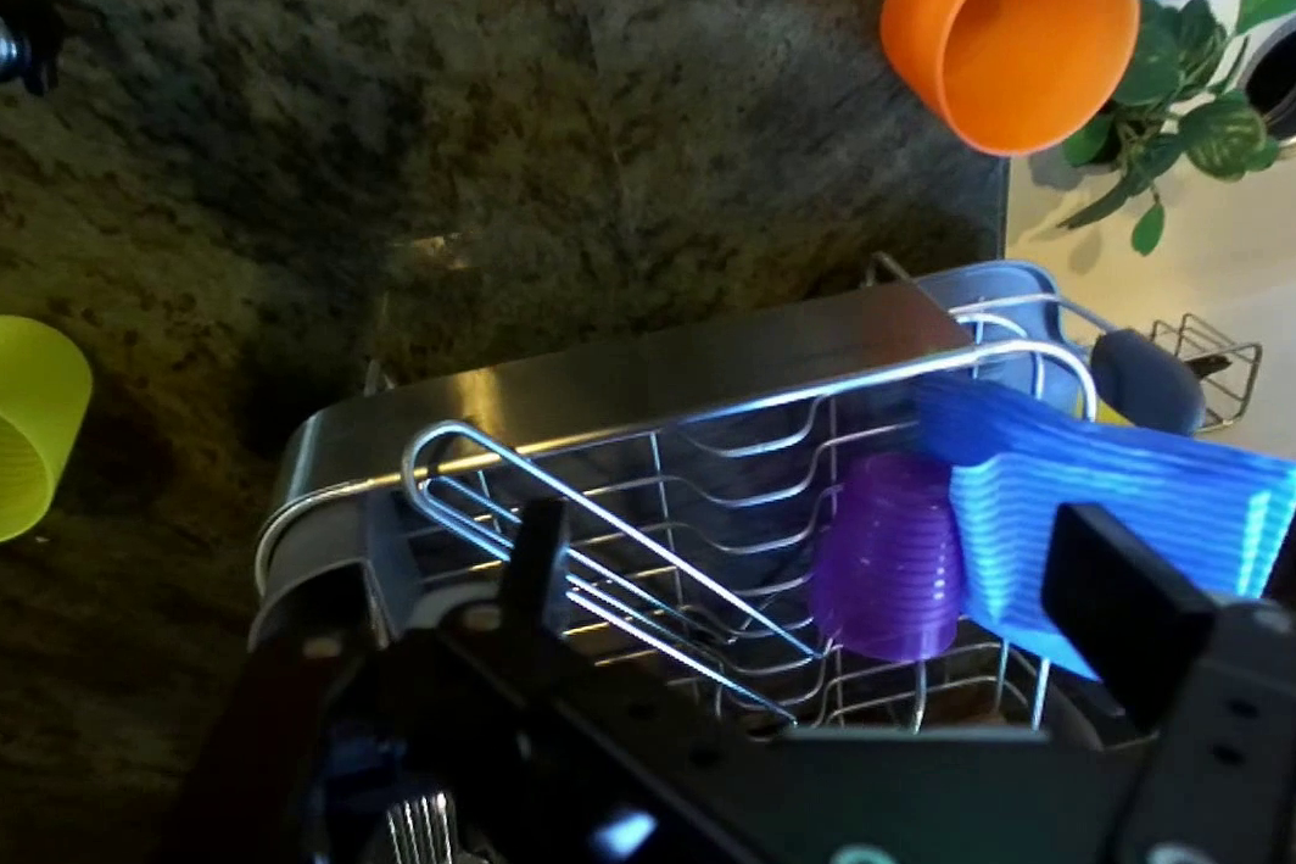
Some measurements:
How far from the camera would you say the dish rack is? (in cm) 36.7 centimeters.
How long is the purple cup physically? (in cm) 10.1 centimeters.
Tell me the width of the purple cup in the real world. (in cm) 7.1 centimeters.
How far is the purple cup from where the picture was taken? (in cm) 42.3 centimeters.
